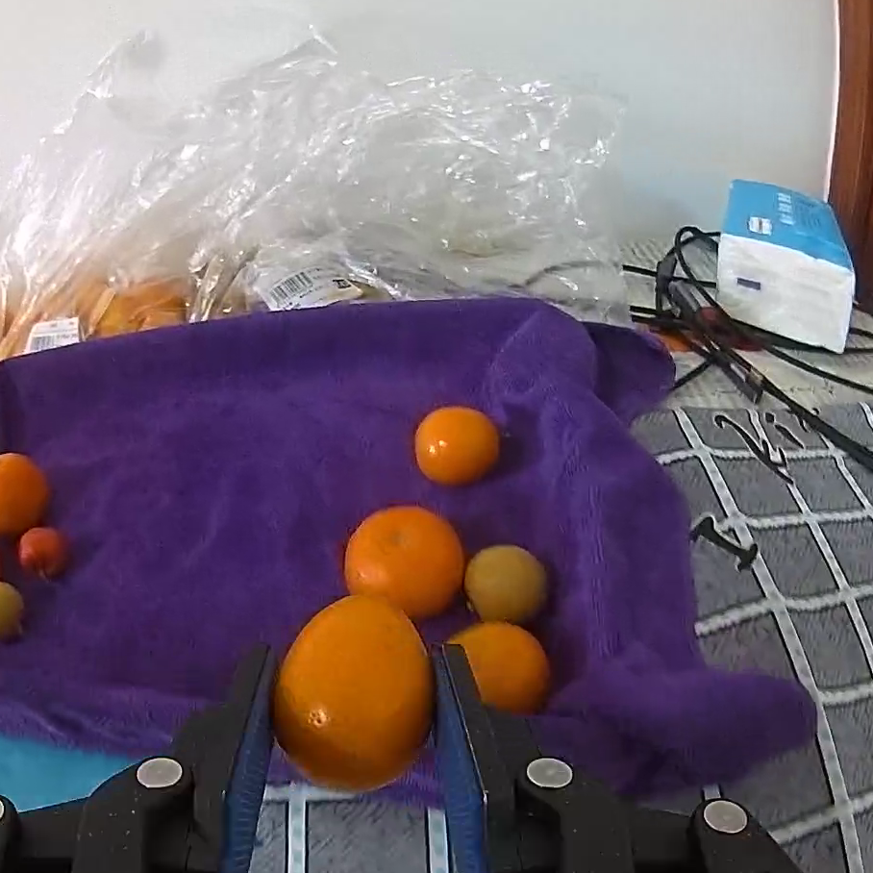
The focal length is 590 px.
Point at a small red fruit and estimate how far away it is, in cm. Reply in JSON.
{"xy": [40, 547], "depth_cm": 22.9}
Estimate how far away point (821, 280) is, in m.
0.234
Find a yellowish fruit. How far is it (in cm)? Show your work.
Location: (505, 578)
Opposite edges: (464, 584), (546, 584)
Size in pixels = 546 - 464 = 82 px
Real size: about 2.6 cm
Distance = focal length * real size / size in pixels = 590 * 2.6 / 82 = 18.7 cm
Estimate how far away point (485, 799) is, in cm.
7.2
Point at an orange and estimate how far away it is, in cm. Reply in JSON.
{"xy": [355, 682], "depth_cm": 10.1}
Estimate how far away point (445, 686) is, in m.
0.101
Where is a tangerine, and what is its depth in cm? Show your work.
Location: (457, 443)
Opposite edges: (414, 445), (499, 445)
Size in pixels = 499 - 414 = 85 px
Real size: about 3.3 cm
Distance = focal length * real size / size in pixels = 590 * 3.3 / 85 = 22.9 cm
